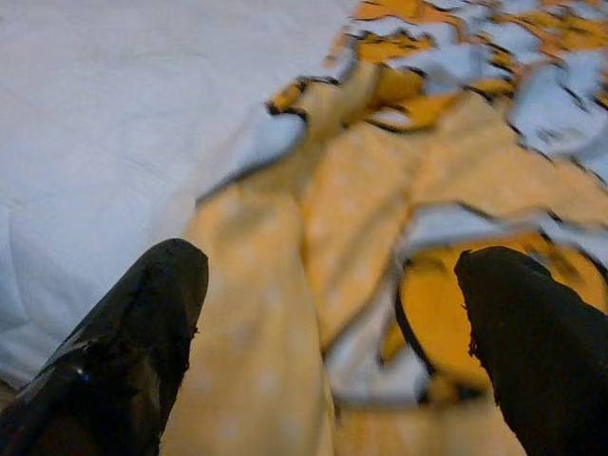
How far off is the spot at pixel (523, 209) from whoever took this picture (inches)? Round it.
approximately 12 in

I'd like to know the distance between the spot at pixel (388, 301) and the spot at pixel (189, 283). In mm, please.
approximately 172 mm

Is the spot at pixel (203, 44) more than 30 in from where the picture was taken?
no

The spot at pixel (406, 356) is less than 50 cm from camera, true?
yes

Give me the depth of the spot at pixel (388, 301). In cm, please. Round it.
approximately 24 cm

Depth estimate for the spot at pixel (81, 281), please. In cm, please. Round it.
approximately 28 cm

